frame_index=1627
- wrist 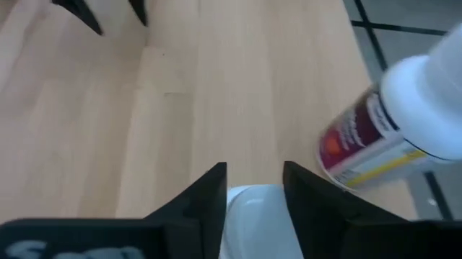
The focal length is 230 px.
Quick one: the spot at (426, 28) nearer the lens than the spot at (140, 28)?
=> No
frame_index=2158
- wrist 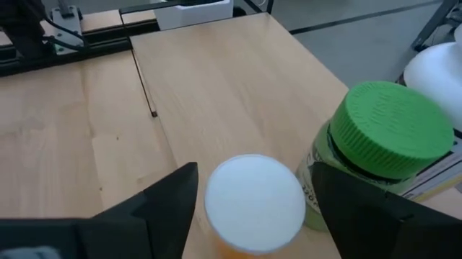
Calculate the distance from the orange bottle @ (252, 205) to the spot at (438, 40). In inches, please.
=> 115.2 in
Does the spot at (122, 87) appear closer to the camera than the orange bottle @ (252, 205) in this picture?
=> No
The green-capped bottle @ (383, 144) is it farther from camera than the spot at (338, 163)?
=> No
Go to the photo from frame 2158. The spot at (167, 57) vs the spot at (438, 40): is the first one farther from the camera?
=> No
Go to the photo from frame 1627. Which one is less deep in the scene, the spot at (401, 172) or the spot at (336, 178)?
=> The spot at (401, 172)
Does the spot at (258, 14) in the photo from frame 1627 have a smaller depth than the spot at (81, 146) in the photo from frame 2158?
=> Yes
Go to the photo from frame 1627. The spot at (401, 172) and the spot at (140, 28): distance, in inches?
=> 18.2 in
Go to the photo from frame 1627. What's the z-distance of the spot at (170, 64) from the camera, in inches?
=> 16.3 in
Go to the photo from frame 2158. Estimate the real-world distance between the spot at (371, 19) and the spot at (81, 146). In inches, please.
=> 116.0 in
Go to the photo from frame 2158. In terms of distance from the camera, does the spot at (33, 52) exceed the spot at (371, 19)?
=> No
